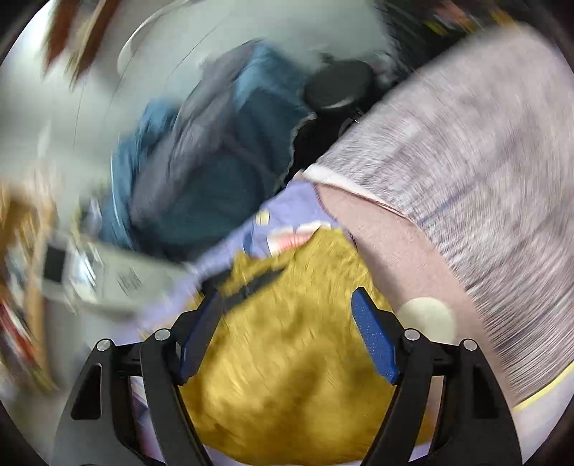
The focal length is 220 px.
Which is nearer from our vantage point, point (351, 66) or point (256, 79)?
point (256, 79)

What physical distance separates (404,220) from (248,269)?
8.38 inches

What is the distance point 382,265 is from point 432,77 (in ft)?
0.85

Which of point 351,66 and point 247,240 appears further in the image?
point 351,66

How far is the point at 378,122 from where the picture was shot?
249 millimetres

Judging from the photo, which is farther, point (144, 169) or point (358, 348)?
point (144, 169)

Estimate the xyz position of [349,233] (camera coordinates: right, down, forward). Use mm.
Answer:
(74, 1, 255)

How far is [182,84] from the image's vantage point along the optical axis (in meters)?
1.00

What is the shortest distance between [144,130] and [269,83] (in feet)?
3.19

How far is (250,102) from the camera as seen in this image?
54.6 centimetres

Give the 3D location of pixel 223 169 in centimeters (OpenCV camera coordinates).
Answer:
(-20.5, -20.6, 67.9)

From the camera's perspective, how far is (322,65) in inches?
33.26

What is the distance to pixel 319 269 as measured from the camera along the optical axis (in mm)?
241

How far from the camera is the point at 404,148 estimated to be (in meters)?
0.22

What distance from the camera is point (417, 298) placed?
0.19 m

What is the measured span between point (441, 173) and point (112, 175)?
1.82m

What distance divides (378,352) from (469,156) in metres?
0.22

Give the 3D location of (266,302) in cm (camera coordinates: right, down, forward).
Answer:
(-2.6, 8.8, 26.8)

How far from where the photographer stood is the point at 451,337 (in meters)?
0.15

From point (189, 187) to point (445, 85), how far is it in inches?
31.77

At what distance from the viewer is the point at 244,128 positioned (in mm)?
586

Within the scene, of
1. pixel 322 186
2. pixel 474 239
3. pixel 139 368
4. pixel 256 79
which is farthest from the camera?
pixel 256 79

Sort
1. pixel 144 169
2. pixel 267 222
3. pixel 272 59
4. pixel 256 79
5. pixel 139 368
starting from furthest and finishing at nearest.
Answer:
pixel 144 169 → pixel 272 59 → pixel 256 79 → pixel 267 222 → pixel 139 368
